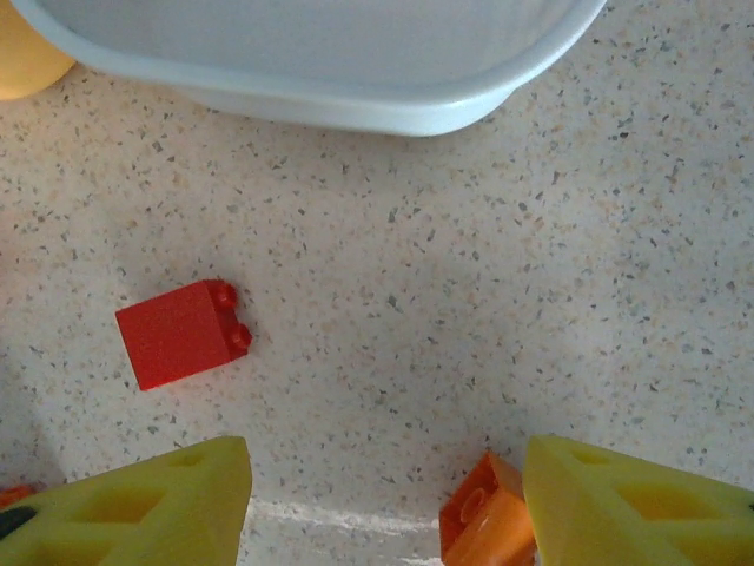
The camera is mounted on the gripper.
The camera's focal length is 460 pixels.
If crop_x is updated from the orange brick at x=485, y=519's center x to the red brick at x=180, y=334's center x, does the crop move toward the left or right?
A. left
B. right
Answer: A. left
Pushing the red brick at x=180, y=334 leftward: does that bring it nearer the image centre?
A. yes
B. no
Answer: B. no
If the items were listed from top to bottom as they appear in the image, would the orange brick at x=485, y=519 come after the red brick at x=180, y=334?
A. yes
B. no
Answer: A. yes
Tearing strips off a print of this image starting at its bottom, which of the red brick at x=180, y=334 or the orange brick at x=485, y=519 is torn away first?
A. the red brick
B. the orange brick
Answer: B. the orange brick
